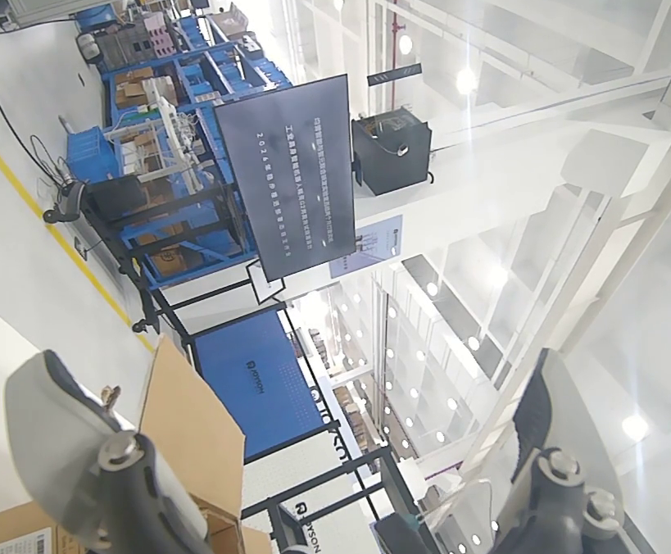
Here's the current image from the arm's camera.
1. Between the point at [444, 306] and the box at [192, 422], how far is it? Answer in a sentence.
A straight line from the box at [192, 422] to the point at [444, 306] would be 20.7 feet long.
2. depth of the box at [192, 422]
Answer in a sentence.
From the lens, the box at [192, 422] is about 1.3 feet away.
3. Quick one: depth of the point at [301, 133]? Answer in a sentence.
The estimated depth of the point at [301, 133] from the camera is 8.7 feet.
